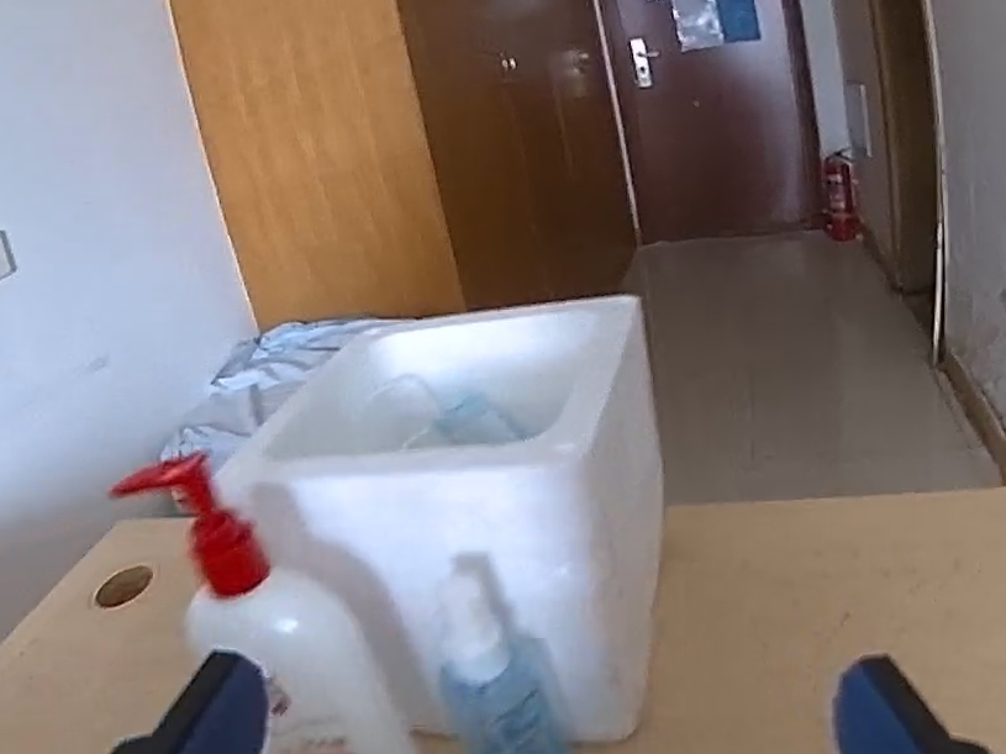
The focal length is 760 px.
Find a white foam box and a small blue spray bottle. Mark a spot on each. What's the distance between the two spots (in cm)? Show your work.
White foam box: at (563, 510), depth ~ 27.8 cm
Small blue spray bottle: at (495, 683), depth ~ 28.4 cm
Offset in the image plane ~ 7.3 cm
Depth offset = 28.4 - 27.8 = 0.6 cm
Distance = sqrt(offset in the image plane**2 + depth offset**2) = sqrt(7.3**2 + 0.6**2) = 7.3 cm
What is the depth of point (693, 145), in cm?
368.9
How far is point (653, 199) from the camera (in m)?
3.877
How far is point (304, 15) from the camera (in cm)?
141.3
